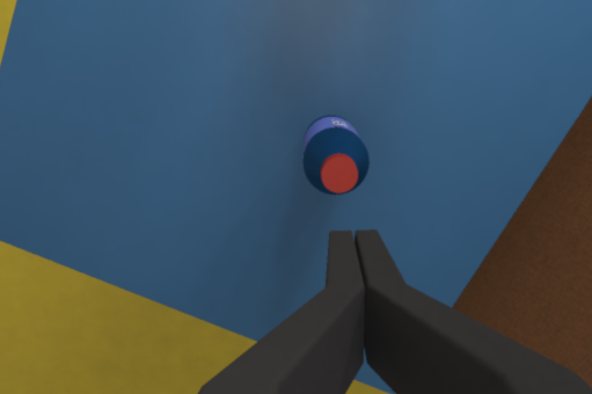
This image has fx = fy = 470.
[INFO] tip-to-point at column 452, row 99 offset: right 14 centimeters, then up 0 centimeters, then forward 41 centimeters
[INFO] fingers to the bottle forward along the gripper's axis: 27 centimeters
[INFO] lateral gap from the jaws to the point at column 217, row 44: left 11 centimeters
[INFO] vertical end effector jog to the point at column 217, row 44 in wrist frame: up 6 centimeters
